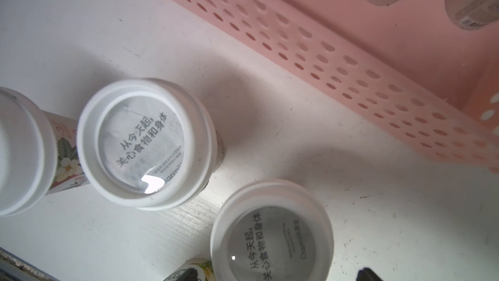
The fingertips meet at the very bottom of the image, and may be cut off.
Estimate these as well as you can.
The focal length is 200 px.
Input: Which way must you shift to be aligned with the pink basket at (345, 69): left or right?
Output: Right
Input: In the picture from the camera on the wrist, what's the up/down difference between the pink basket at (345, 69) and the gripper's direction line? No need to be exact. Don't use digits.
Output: Up: eighty-four millimetres
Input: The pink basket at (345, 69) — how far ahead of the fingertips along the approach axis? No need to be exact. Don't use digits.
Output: Sixty-nine millimetres
